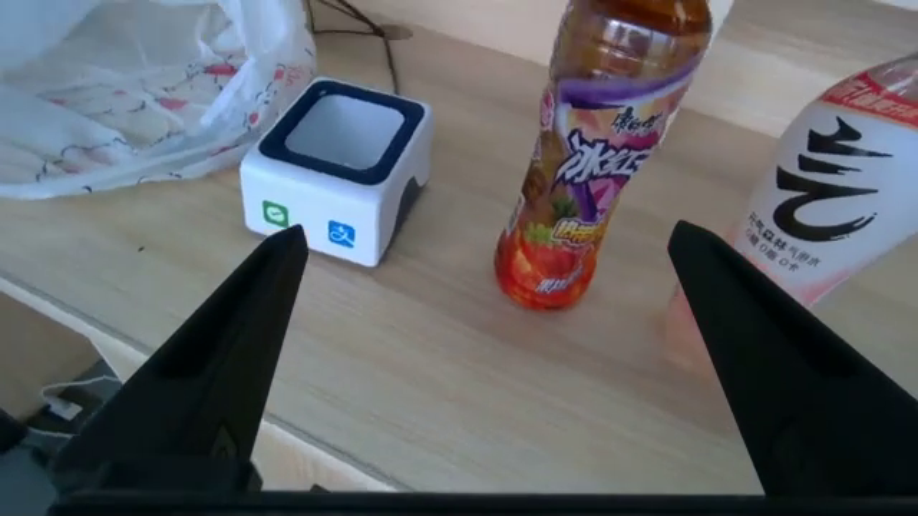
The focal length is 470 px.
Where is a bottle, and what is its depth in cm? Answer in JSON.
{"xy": [829, 215], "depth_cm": 20.2}
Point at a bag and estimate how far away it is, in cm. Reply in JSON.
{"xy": [148, 83], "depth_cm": 45.1}
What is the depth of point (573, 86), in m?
0.199
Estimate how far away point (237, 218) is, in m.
0.338
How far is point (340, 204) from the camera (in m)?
0.286
